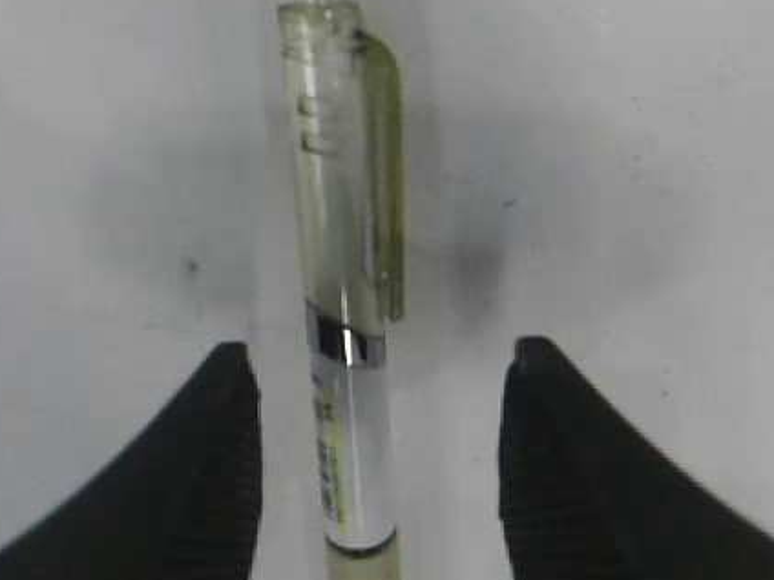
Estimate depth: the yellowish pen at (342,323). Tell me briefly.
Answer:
About 5 inches.
